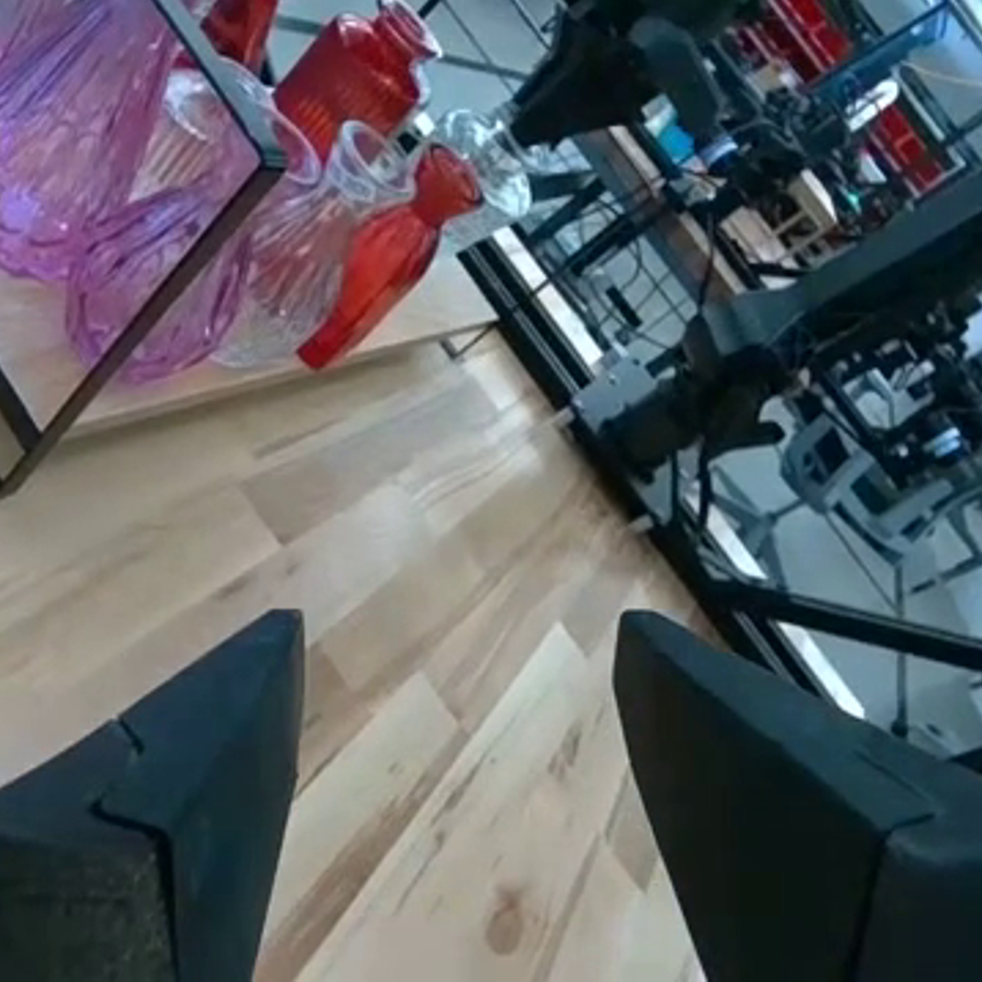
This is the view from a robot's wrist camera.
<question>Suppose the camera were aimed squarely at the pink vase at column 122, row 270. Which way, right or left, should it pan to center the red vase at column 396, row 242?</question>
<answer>Right</answer>
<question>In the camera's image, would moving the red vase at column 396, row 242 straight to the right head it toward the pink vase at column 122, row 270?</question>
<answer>No</answer>
